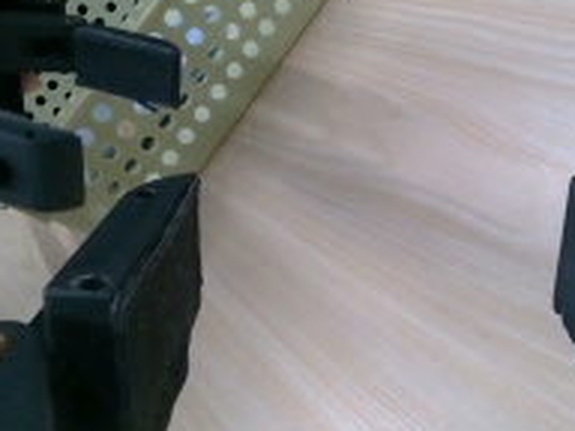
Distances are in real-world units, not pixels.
Prompt: Can you estimate how far the spot at pixel (247, 79) is from the spot at pixel (471, 181)?
Response: 16.4 cm

Prompt: Tell me whether the spot at pixel (438, 25) is closer to the camera than the spot at pixel (471, 181). (yes/no)
Response: No

Prompt: Find the depth of the spot at pixel (480, 408).
Response: 20.5 cm

Prompt: the spot at pixel (498, 187) vs the spot at pixel (315, 267), which is further away
Response: The spot at pixel (315, 267)

Prompt: please estimate depth for the spot at pixel (139, 118)
Response: 33.9 cm

